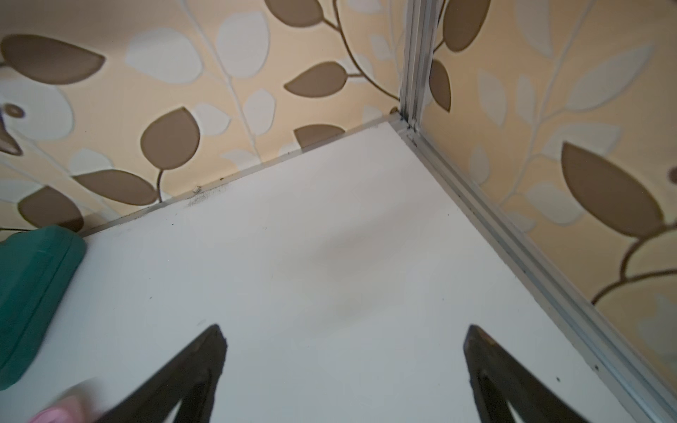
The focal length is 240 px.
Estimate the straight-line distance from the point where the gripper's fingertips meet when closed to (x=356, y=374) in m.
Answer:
0.188

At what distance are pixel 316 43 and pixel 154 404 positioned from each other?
441 millimetres

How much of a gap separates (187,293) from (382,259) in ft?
0.865

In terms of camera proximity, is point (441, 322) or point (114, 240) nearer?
point (441, 322)

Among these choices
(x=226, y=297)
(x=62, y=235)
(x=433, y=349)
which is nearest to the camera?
(x=433, y=349)

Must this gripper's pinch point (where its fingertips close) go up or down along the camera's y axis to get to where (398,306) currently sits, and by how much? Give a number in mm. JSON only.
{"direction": "down", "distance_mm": 55}

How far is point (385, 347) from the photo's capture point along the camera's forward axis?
0.844 ft

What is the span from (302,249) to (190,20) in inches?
12.43

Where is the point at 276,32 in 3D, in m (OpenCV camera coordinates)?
(-0.094, -0.247, 0.356)

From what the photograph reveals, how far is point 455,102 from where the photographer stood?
14.74 inches

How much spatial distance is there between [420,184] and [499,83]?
15.1 cm

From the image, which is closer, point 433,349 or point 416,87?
point 433,349

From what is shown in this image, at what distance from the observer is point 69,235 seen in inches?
14.44

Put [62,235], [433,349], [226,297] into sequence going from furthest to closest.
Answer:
[62,235]
[226,297]
[433,349]

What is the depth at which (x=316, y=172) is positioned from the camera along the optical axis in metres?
0.414

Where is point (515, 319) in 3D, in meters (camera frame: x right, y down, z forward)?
(0.193, 0.112, 0.259)

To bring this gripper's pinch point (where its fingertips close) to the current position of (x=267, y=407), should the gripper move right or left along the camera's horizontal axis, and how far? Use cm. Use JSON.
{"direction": "left", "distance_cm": 7.3}

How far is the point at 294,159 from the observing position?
0.441m

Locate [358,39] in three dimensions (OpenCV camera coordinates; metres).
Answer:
(0.033, -0.262, 0.392)

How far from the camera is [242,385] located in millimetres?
252

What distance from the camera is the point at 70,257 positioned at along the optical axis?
0.358 metres

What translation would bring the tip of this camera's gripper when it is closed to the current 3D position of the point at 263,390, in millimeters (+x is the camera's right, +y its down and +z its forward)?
(-80, 126, 153)

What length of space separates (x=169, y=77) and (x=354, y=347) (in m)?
0.413

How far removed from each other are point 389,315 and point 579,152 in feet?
0.821

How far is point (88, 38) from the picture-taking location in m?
0.278

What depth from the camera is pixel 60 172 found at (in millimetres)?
346

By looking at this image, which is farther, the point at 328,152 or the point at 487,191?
the point at 328,152
